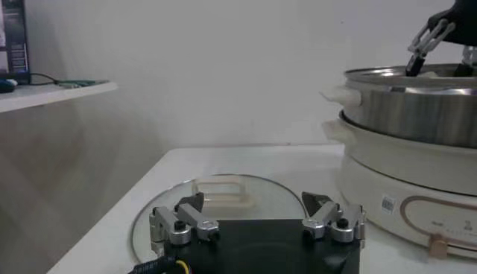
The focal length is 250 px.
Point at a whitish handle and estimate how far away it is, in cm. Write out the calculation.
Position in the image: (343, 95)
Endpoints: (327, 91), (361, 101)
Span in the image = √((361 - 327)² + (101 - 91)²) = 35 px
True span ≈ 5.1 cm
Depth = focal length · true span / span in the image = 250 · 5.1 / 35 = 36.4 cm
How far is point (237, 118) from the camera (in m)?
0.72
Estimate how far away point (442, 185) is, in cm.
28.2
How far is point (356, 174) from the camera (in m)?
0.38
